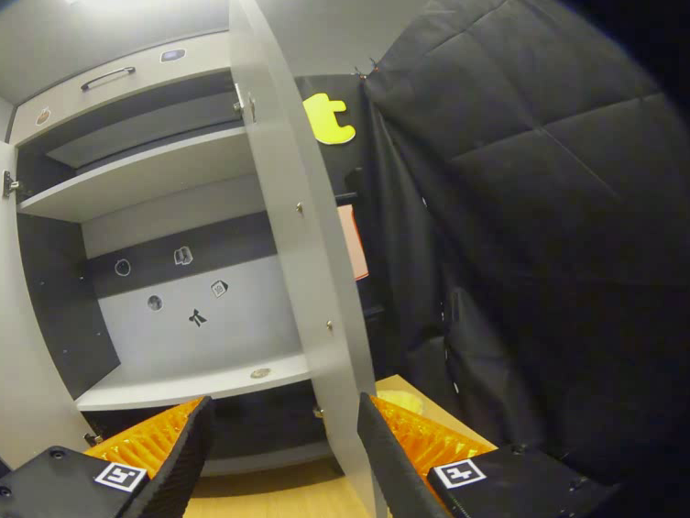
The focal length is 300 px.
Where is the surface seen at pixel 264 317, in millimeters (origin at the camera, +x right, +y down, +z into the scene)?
(-175, 146, 615)

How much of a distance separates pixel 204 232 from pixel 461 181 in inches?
27.13

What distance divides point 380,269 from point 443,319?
329mm

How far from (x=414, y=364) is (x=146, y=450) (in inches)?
42.06

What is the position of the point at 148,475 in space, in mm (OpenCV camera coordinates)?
(-57, 79, 52)

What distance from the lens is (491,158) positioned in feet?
2.055

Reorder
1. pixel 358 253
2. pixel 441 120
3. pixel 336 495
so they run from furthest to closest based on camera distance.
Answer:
pixel 358 253 > pixel 441 120 > pixel 336 495

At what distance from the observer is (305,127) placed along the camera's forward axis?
16.6 centimetres

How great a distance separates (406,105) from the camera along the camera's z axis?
0.846m

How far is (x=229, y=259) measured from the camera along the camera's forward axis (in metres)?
0.589

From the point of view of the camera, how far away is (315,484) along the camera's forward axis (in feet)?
1.402

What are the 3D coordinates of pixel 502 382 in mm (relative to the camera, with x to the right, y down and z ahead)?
(563, 449, 815)

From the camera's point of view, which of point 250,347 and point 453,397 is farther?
point 453,397

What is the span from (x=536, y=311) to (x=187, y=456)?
812mm

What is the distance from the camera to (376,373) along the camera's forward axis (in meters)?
0.973

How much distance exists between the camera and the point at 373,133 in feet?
3.312

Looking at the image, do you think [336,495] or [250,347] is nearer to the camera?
[336,495]

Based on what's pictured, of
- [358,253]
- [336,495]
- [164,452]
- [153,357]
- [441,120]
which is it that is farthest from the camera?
[358,253]

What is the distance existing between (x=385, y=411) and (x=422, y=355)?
3.247 ft

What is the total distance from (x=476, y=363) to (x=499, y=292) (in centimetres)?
32.3

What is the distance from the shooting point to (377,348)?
0.981m

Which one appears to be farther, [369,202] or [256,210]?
[369,202]

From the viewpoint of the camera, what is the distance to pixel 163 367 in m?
0.511
